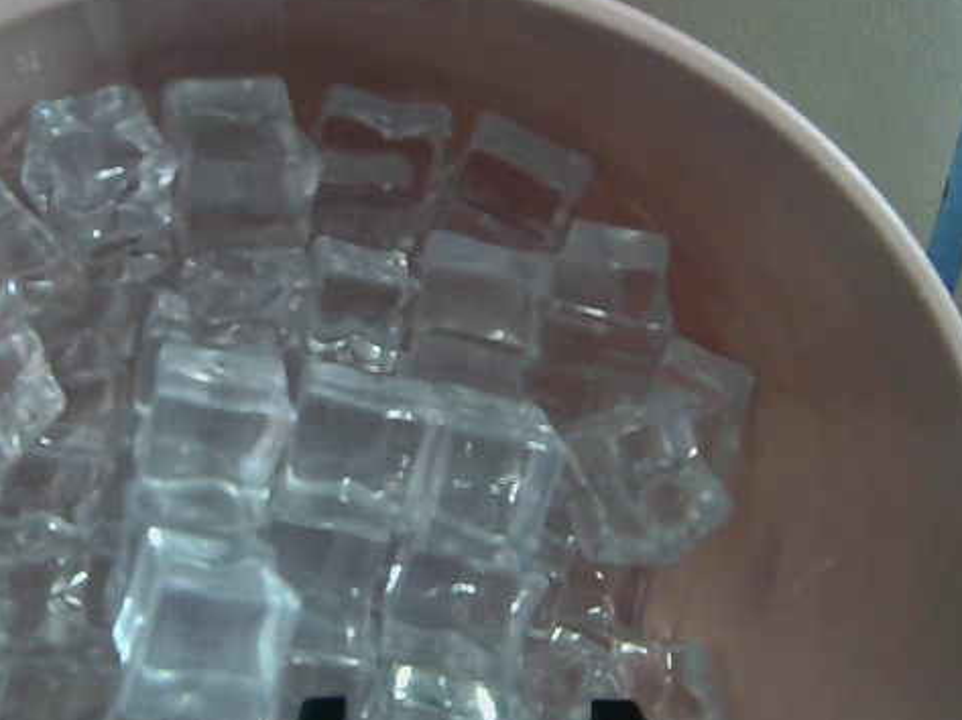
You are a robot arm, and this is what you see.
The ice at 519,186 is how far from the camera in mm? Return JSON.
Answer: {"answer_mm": 167}
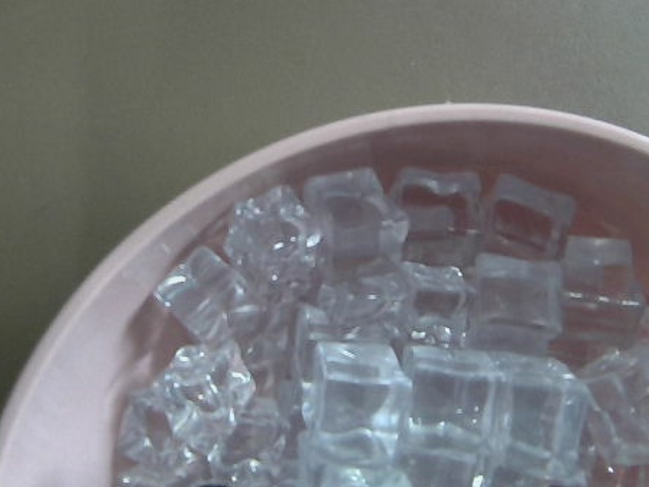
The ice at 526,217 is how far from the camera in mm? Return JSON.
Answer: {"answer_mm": 188}
